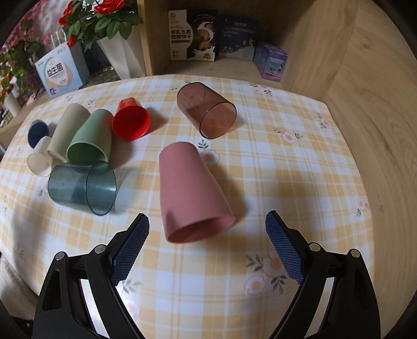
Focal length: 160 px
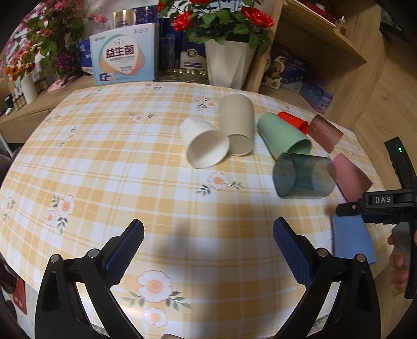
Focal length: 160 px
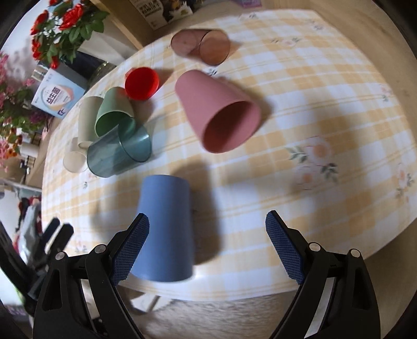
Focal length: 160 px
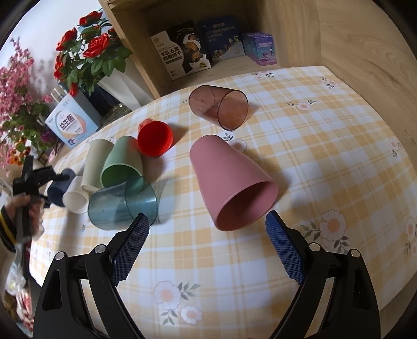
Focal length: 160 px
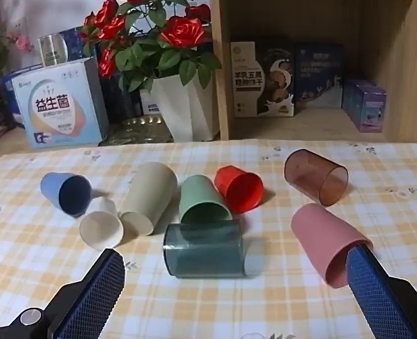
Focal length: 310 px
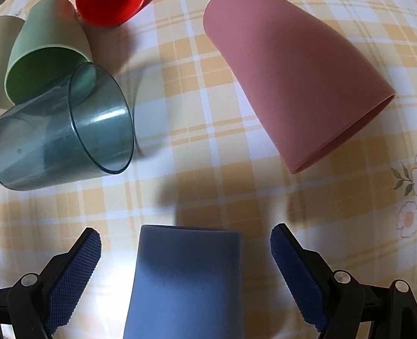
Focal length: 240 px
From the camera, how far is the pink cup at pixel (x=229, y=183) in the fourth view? The distance between the lens and the pink cup at pixel (x=229, y=183) in the fourth view is 5.3 inches.
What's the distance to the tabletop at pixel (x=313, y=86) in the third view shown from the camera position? The range from the camera to the tabletop at pixel (x=313, y=86) in the third view shown is 6.8 inches.
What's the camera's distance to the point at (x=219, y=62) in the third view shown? Seen from the camera, the point at (x=219, y=62) in the third view shown lies at a depth of 9.2 inches.
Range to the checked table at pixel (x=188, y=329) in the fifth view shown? The depth at the checked table at pixel (x=188, y=329) in the fifth view shown is 12.2 inches.
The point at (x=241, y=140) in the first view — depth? Seen from the camera, the point at (x=241, y=140) in the first view lies at a depth of 10.5 inches.
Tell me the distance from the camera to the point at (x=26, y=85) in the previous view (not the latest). The camera's distance to the point at (x=26, y=85) in the previous view (not the latest) comes out to 30.2 inches.
